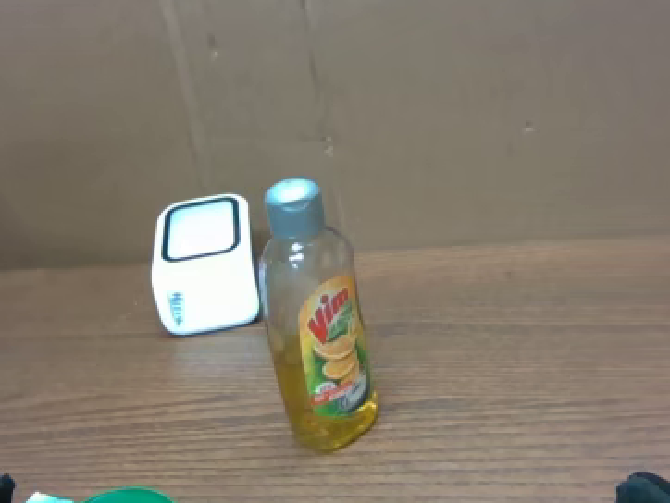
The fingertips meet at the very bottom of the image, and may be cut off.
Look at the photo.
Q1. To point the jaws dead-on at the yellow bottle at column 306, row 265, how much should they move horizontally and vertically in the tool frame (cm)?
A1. 1.3 centimetres to the left and 5.8 centimetres down

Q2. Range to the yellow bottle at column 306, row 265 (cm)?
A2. 33.0 centimetres

